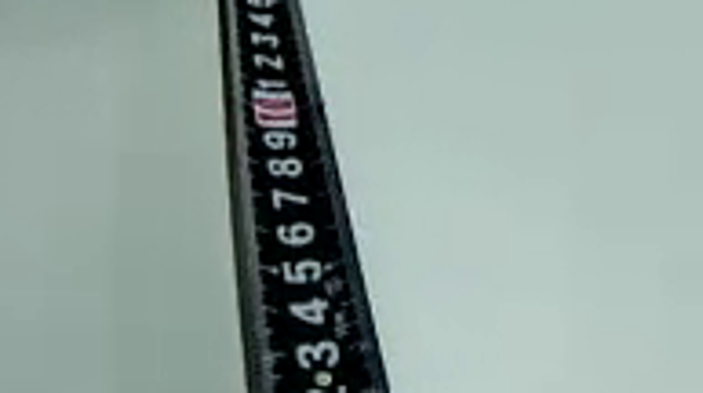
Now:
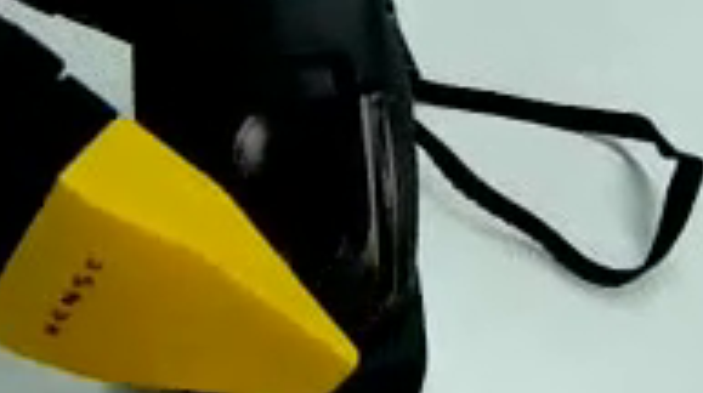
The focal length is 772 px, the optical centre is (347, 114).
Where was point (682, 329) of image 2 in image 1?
out of view
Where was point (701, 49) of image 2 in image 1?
out of view
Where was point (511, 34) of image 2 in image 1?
out of view
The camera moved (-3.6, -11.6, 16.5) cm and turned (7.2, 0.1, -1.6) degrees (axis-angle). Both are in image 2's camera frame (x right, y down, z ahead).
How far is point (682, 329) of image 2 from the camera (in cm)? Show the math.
In image 1: out of view, so can't triangulate
Depth by eye ≈ 16.1 cm
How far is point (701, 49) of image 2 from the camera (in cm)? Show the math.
In image 1: out of view, so can't triangulate
Depth by eye ≈ 26.0 cm
